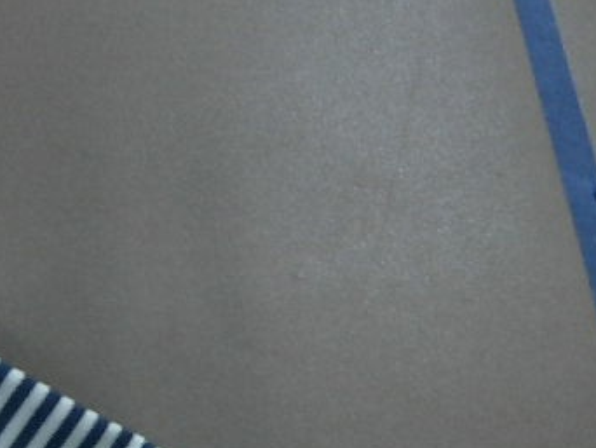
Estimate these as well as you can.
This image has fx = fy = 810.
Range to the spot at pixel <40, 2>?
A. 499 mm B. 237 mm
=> B.
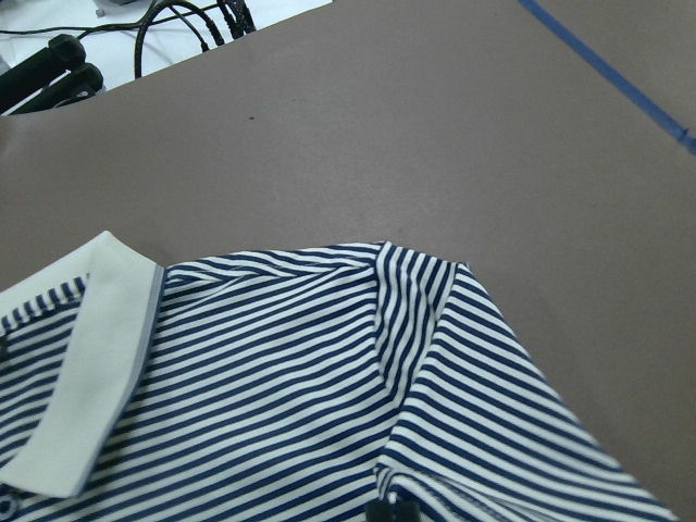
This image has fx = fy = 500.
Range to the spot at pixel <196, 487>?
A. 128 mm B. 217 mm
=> B.
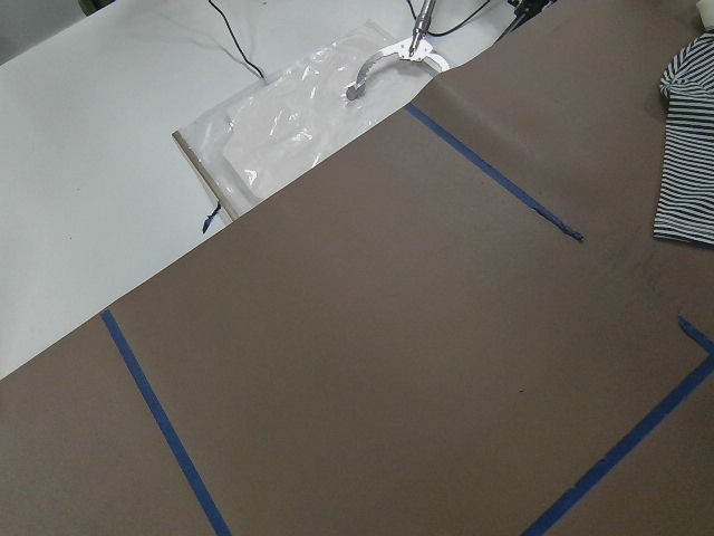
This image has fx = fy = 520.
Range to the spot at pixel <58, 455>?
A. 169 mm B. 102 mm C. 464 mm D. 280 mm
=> C.
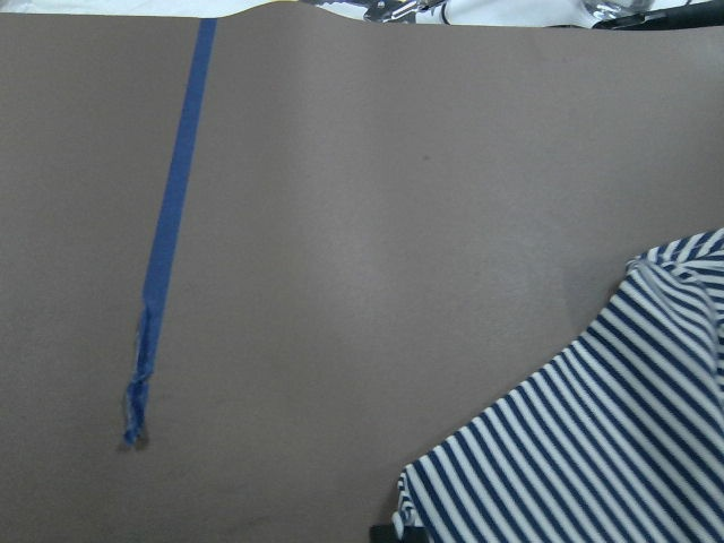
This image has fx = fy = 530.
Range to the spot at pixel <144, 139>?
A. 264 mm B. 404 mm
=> A.
